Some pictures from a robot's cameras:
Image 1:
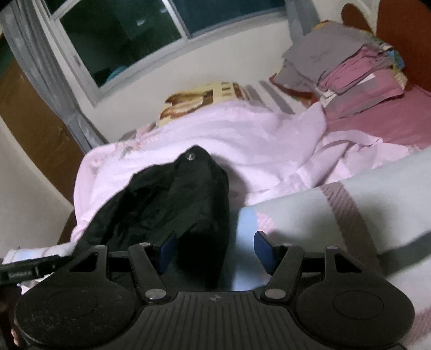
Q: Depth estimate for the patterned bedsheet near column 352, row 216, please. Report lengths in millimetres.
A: 157 mm
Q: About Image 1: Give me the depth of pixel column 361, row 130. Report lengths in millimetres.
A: 584 mm
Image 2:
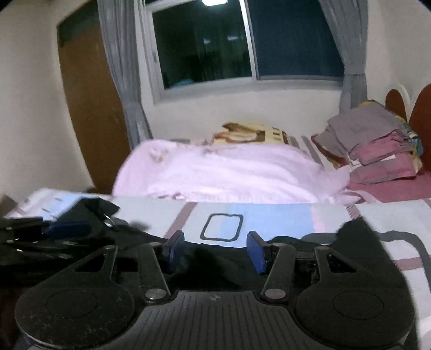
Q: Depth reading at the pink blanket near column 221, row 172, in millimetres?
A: 588 mm
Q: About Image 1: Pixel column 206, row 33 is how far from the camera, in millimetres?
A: 1143 mm
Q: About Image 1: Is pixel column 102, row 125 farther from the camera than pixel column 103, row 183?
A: yes
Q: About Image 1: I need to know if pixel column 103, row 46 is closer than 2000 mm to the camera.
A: yes
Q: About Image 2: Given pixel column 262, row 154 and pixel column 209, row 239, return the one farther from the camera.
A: pixel column 262, row 154
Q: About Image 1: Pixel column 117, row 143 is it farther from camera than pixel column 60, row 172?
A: no
